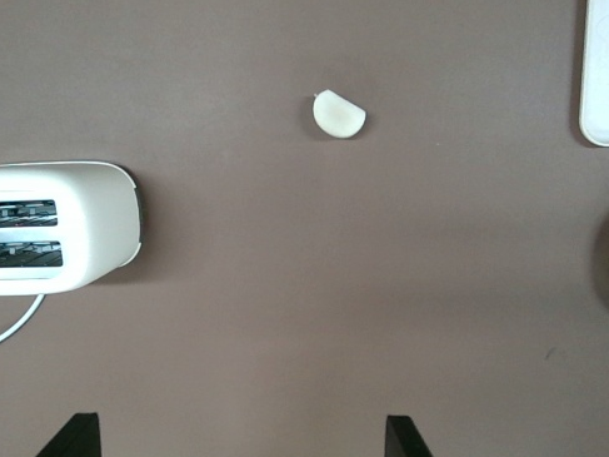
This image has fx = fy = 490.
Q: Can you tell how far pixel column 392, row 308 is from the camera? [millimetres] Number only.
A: 644
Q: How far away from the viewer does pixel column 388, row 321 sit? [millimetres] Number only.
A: 646
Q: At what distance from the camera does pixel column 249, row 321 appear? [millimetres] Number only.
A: 646
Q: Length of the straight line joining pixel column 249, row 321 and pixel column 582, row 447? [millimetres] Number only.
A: 493
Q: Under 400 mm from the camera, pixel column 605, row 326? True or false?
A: False.
